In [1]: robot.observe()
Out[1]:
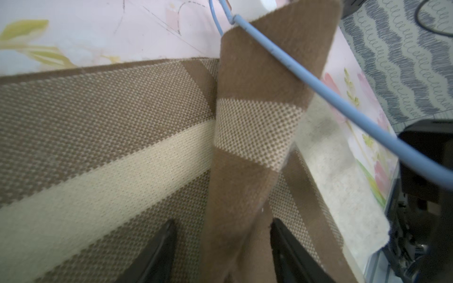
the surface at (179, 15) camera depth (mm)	177
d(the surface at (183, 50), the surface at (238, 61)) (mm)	91
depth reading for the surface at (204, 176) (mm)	112
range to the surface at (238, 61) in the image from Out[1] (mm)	104
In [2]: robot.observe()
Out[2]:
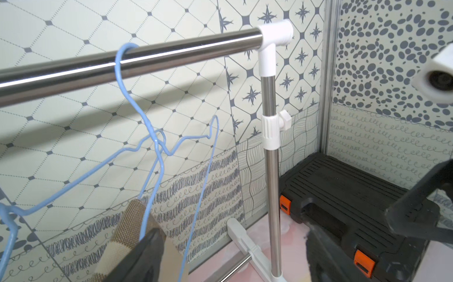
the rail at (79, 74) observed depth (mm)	147
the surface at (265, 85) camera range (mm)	258
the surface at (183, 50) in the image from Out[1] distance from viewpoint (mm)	167
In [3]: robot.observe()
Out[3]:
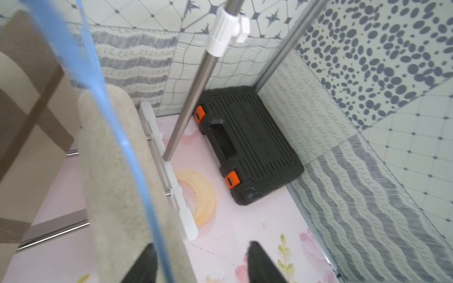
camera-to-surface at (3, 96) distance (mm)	183
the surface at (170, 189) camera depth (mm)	484
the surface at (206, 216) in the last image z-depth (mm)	537
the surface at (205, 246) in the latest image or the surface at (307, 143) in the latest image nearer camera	surface at (205, 246) in the latest image
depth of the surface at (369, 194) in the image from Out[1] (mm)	213
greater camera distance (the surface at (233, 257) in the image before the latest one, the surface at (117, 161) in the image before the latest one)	surface at (233, 257) in the image before the latest one
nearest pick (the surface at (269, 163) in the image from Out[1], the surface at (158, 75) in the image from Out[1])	surface at (269, 163) in the image from Out[1]
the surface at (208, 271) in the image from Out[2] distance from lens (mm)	549
